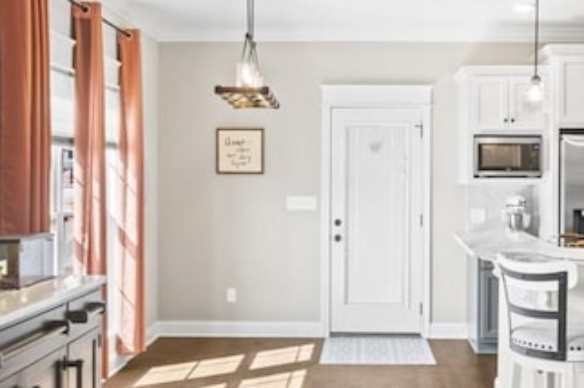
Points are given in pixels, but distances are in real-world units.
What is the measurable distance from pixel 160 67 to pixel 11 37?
8.74 feet

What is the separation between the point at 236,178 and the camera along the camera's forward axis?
19.7ft

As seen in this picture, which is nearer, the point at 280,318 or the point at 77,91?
the point at 77,91

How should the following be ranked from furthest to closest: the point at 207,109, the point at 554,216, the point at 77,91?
the point at 207,109 → the point at 554,216 → the point at 77,91

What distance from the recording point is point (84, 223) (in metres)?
4.20

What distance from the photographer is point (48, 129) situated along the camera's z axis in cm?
360

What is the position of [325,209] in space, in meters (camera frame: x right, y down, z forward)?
(0.31, 0.14, 5.90)

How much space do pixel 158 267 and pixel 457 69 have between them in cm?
325

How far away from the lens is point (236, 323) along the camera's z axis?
6036 mm

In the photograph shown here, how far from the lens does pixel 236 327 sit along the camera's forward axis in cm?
604

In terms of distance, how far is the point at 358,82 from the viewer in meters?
5.84

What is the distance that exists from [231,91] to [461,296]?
124 inches

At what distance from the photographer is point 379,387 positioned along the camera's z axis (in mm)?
4593

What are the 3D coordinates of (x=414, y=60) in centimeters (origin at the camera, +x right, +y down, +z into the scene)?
(112, -121, 579)

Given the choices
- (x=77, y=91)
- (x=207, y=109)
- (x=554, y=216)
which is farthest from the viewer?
(x=207, y=109)

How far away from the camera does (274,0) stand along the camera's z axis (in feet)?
16.2

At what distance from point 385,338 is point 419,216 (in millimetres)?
1139

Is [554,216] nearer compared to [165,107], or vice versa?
[554,216]

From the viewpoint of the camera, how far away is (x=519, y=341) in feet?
9.21

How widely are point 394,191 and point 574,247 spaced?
2437mm

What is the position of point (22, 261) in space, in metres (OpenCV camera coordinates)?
(-1.21, 0.30, 3.10)

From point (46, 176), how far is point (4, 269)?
2.36 feet

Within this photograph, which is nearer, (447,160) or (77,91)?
(77,91)
